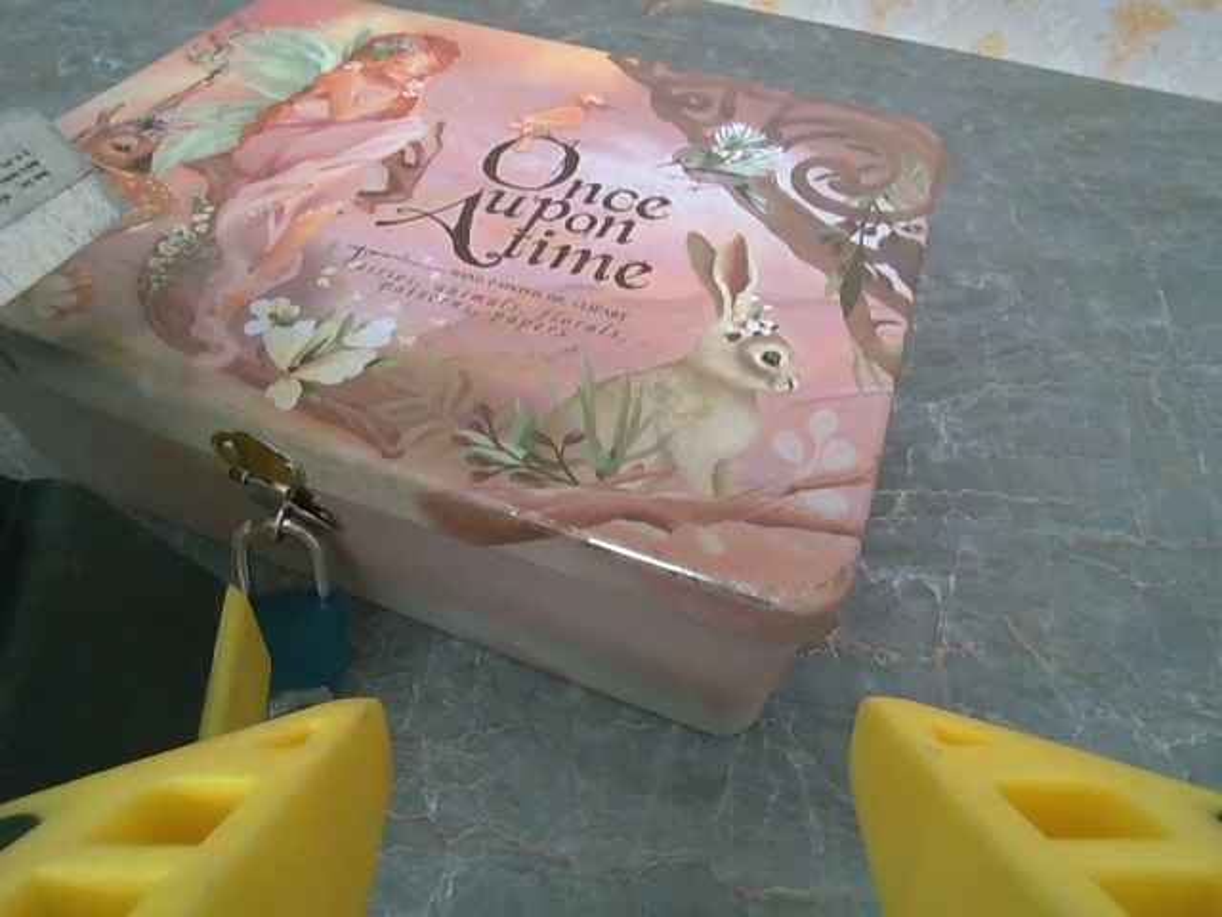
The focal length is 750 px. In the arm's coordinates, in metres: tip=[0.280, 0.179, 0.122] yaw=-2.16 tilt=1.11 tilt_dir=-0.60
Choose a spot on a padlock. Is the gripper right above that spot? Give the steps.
Padlock: pixel (302, 621)
Where the gripper would land: (616, 873)
Gap right in the image ≈ -0.080 m
Gap up in the image ≈ 0.052 m
Image right, in the arm's axes = (cos(yaw), sin(yaw)) = (cos(-2.16), sin(-2.16)) = (-0.556, -0.831)
Image up, in the arm's axes = (-sin(yaw), cos(yaw)) = (0.831, -0.556)
Move = gap right * image right + gap up * image up = -0.080 * (-0.556, -0.831) + 0.052 * (0.831, -0.556) = (0.088, 0.038) m
Target = tip + move = (0.280, 0.179) + (0.088, 0.038) = (0.368, 0.217) m
Length of the move = sqrt(0.088^2 + 0.038^2) = 0.096 m
Lined up (within 0.02 m)? 0.096 >= 0.02, so no
